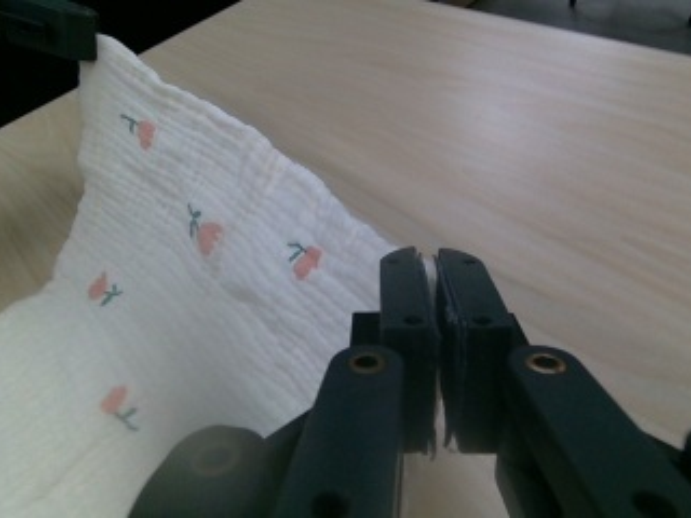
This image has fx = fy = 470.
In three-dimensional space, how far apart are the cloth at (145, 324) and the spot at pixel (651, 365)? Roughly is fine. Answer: Around 239 mm.
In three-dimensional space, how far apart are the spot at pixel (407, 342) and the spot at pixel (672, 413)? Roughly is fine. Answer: Around 152 mm.
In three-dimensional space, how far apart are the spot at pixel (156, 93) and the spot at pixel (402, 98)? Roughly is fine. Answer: Around 178 mm.
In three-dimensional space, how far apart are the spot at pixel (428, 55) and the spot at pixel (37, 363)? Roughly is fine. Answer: Around 346 mm.
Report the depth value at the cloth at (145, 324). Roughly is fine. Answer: It's 253 mm away.
